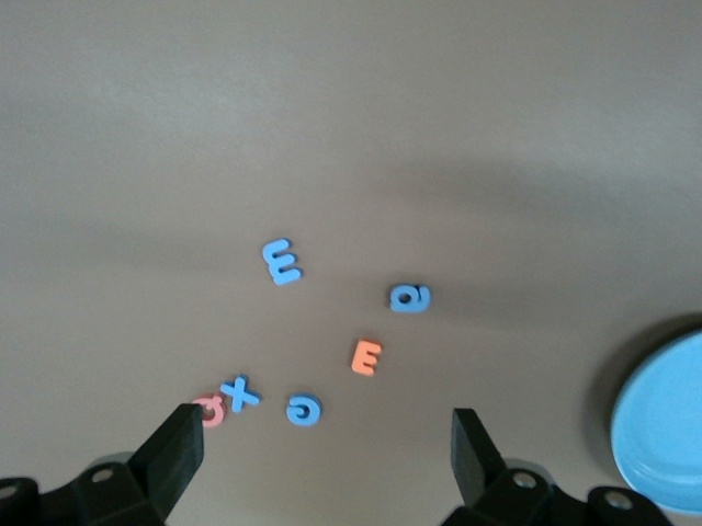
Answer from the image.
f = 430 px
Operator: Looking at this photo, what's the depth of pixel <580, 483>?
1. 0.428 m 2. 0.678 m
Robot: 1. 0.428 m
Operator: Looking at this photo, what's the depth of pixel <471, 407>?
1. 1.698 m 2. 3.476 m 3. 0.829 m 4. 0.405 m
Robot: 4. 0.405 m
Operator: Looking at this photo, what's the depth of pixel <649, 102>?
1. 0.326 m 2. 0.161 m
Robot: 1. 0.326 m
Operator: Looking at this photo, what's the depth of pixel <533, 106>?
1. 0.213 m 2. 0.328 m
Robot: 2. 0.328 m
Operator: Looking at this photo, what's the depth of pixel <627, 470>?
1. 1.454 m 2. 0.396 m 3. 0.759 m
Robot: 2. 0.396 m
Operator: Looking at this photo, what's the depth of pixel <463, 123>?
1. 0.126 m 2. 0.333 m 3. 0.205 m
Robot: 2. 0.333 m
